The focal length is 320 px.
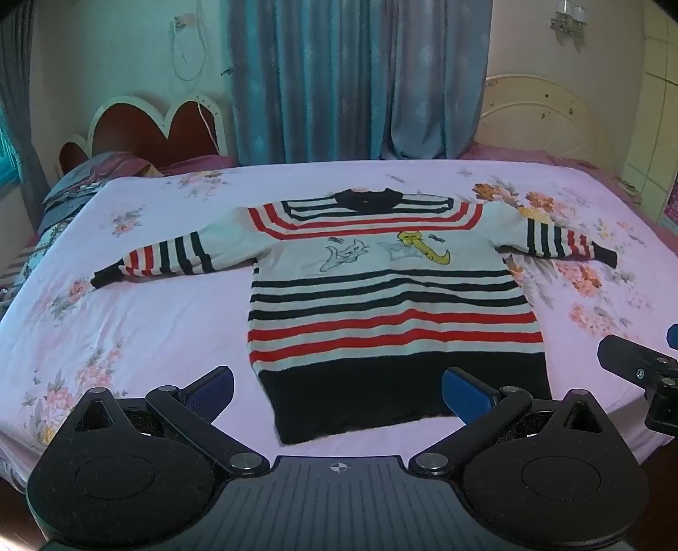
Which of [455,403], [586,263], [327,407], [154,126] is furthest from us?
[154,126]

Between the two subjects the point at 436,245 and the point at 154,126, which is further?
the point at 154,126

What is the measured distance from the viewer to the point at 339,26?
4.206 ft

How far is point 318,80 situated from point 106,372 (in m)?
1.763

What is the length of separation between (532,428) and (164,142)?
221.1cm

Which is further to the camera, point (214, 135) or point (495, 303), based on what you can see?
point (214, 135)

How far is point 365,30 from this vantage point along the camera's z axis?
1320mm

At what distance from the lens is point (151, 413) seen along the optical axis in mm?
80

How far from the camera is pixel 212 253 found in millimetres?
557

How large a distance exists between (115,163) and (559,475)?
6.389 feet

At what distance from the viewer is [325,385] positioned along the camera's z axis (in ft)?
1.197

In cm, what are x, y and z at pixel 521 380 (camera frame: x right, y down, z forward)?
(23.0, 11.2, 34.8)

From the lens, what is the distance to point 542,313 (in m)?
0.435

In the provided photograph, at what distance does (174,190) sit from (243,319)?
56.4cm

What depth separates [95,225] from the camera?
2.104 ft

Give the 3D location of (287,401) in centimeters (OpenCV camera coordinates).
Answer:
(-6.2, 12.5, 35.0)

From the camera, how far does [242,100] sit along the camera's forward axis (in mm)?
1547

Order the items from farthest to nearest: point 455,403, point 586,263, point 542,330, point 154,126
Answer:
point 154,126, point 586,263, point 542,330, point 455,403

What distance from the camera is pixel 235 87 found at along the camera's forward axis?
1.480 meters

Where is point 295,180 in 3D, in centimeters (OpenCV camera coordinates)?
(-12.2, -29.6, 79.5)

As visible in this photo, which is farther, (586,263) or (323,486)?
(586,263)

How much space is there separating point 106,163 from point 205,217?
4.153 ft

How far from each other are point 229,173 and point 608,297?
3.278 feet
